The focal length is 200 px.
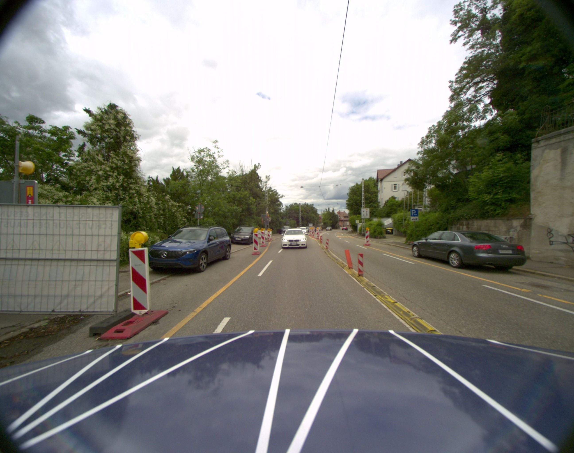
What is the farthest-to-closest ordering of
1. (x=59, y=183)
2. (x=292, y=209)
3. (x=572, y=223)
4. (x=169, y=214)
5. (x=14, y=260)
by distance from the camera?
(x=292, y=209) > (x=169, y=214) > (x=59, y=183) > (x=572, y=223) > (x=14, y=260)

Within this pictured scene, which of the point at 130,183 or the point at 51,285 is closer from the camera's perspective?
the point at 51,285

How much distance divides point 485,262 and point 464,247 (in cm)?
76

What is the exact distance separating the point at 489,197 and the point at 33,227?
49.3 ft

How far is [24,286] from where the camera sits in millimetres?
3264

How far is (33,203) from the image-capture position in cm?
471

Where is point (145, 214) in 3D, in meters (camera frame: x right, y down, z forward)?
(-8.40, -0.87, 11.86)

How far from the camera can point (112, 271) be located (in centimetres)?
316

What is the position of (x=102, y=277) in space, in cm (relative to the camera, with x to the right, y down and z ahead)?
(-301, 78, 327)

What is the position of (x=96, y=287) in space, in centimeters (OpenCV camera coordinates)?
(-311, 95, 327)

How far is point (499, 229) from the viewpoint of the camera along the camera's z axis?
9466 mm

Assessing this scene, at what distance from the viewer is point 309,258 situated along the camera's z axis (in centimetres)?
1069

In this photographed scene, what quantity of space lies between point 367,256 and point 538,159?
7534mm

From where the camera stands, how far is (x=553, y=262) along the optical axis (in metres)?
7.40

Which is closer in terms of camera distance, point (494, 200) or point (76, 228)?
point (76, 228)

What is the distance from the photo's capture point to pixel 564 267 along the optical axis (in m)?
7.09

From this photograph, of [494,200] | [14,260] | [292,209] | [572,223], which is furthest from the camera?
[292,209]

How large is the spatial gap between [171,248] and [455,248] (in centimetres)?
1024

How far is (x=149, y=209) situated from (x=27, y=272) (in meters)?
10.3

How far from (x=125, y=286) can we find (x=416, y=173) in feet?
55.5

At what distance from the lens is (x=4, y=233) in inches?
128

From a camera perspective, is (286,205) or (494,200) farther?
(286,205)

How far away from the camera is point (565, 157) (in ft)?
23.0
